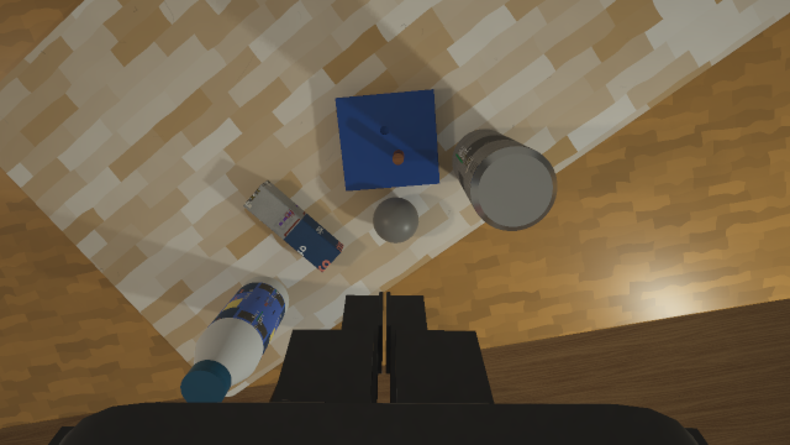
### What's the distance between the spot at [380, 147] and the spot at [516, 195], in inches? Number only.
5.9

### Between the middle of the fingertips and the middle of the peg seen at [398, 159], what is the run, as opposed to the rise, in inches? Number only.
0.3

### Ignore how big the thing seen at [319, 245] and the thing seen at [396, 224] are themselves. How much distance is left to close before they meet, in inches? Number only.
1.4

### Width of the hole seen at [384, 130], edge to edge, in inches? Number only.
0.3

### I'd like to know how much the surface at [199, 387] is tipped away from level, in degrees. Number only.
0

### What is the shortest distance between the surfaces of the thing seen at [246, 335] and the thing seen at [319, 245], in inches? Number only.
1.7

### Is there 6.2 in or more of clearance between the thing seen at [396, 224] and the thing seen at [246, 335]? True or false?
False

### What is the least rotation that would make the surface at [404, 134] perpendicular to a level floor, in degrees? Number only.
90

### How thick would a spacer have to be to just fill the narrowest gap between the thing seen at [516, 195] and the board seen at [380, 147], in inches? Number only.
0.5

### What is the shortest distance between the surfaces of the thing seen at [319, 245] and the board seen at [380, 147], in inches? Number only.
1.7

